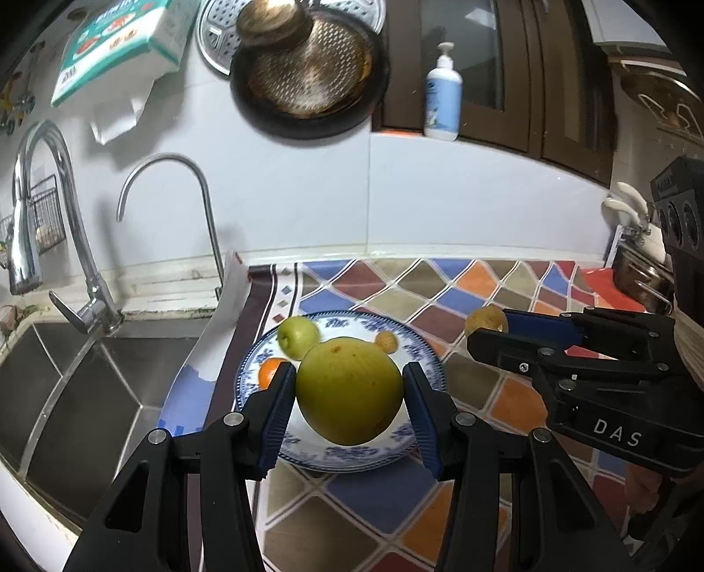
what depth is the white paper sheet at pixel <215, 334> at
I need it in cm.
31.0
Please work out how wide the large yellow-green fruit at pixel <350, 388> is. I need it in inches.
1.8
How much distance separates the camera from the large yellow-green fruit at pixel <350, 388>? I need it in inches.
3.9
